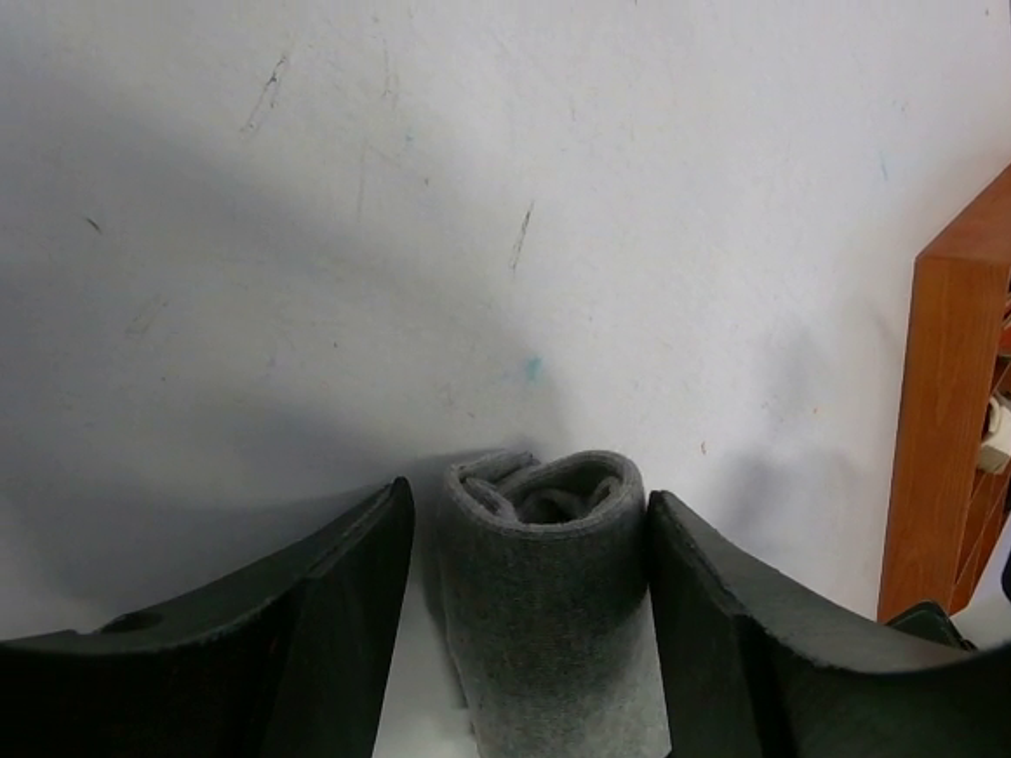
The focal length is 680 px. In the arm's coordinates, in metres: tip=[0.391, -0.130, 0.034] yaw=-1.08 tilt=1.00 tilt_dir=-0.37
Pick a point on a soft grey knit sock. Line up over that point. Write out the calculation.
Soft grey knit sock: pixel (540, 543)
Where the gripper would land: (527, 502)
Offset right in the picture ≈ -0.013 m
Offset up in the picture ≈ 0.000 m
Picture right, in the arm's axes = (cos(yaw), sin(yaw)) = (cos(-1.08), sin(-1.08)) = (0.471, -0.882)
Picture up, in the arm's axes = (-sin(yaw), cos(yaw)) = (0.882, 0.471)
Move = offset right · picture right + offset up · picture up = -0.013 · (0.471, -0.882) + 0.000 · (0.882, 0.471) = (-0.006, 0.011) m
Target = tip + move = (0.391, -0.130) + (-0.006, 0.011) = (0.385, -0.119) m
Distance to move = √((-0.006)² + 0.011²) = 0.013 m
Lined up to begin with (within 0.02 m)? 0.013 < 0.02, so yes
